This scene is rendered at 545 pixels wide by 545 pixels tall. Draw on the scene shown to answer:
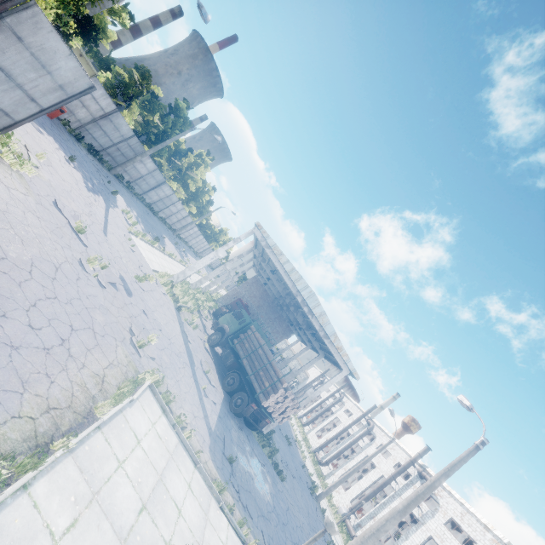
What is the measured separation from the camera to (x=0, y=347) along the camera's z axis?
4973mm

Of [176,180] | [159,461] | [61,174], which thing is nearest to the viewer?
[159,461]

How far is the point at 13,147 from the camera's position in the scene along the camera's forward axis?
9.65 metres

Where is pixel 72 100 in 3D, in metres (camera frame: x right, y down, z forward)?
(-7.00, -6.05, 9.55)

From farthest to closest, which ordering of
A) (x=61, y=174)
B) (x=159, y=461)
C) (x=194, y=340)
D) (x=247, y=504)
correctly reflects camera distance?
(x=194, y=340)
(x=61, y=174)
(x=247, y=504)
(x=159, y=461)

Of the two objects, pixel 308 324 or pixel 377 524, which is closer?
pixel 377 524

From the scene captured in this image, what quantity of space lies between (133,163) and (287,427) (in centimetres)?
3483

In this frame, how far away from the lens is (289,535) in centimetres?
1305

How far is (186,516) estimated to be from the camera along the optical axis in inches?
274

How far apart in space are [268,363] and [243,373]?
2.46 meters

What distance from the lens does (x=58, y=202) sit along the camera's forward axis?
10641 mm

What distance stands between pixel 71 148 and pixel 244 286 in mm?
27730

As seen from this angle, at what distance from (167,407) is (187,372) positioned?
12.6 ft

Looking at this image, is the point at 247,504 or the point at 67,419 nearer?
the point at 67,419

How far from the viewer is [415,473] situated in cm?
3114

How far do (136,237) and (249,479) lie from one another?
1652 cm

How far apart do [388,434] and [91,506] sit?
43.5 meters

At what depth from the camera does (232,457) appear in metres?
11.5

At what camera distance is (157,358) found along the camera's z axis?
10.9m

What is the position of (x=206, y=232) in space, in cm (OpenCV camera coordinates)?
(-1617, -991, 6675)

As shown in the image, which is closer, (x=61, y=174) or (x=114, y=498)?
(x=114, y=498)

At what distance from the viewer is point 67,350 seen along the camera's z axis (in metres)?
6.52

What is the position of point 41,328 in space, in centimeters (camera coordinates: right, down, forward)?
(-523, 126, 616)
